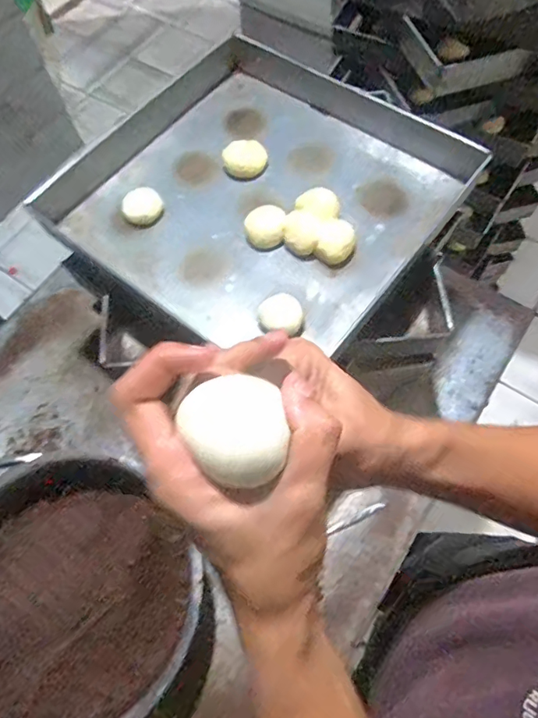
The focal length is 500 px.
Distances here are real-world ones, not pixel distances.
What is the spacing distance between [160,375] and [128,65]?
2.62 m

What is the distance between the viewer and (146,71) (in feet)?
7.87

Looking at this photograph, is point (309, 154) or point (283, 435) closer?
point (283, 435)

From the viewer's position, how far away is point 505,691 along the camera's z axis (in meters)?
0.30

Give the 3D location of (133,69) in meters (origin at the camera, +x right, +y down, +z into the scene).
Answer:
(-0.645, -1.377, 2.378)

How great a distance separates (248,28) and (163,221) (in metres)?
2.22

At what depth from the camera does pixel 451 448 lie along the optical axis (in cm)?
32.7

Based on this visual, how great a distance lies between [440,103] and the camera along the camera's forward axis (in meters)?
1.01

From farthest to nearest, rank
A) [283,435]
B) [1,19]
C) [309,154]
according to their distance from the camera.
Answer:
1. [1,19]
2. [309,154]
3. [283,435]

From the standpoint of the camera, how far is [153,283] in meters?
0.67

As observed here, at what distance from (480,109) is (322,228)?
0.56 metres

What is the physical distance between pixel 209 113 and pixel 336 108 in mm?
203

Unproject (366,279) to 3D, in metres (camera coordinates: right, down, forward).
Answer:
(0.130, -0.107, 0.669)

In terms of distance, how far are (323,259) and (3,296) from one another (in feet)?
5.18

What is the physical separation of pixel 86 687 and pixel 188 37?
268.0 cm

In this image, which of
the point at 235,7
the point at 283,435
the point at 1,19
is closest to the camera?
the point at 283,435

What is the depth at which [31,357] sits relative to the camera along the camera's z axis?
3.063ft

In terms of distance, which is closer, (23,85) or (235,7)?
(23,85)

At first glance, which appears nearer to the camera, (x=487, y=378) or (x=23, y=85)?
(x=487, y=378)

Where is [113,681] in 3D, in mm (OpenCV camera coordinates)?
(-205, 426, 659)

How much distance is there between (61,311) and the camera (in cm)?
96.8

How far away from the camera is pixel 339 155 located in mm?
738

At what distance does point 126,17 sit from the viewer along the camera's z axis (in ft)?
7.67
